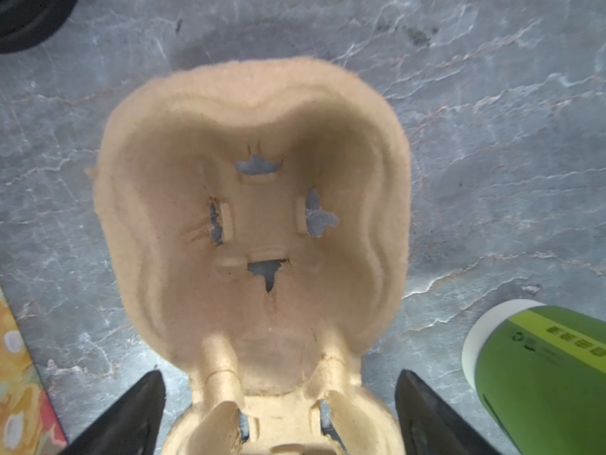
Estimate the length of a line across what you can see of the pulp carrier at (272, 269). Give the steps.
Real size ≈ 9.3 cm
Endpoints: (114, 269), (406, 269)
Apparent size = 406 − 114 = 292 px
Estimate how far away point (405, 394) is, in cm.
8.5
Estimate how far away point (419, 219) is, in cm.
14.1
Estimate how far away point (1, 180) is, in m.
0.130
